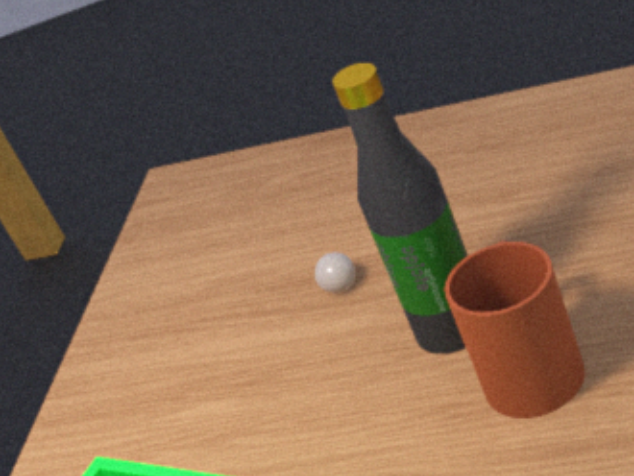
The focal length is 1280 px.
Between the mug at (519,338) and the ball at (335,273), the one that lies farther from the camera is the ball.
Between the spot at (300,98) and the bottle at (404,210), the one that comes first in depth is the bottle at (404,210).
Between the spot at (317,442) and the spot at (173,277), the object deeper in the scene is the spot at (173,277).
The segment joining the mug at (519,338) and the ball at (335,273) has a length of 24.4 centimetres.
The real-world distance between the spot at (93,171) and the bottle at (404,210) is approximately 199.2 centimetres.
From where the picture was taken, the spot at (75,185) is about 277.0 centimetres away.
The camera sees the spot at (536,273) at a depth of 87.3 centimetres.
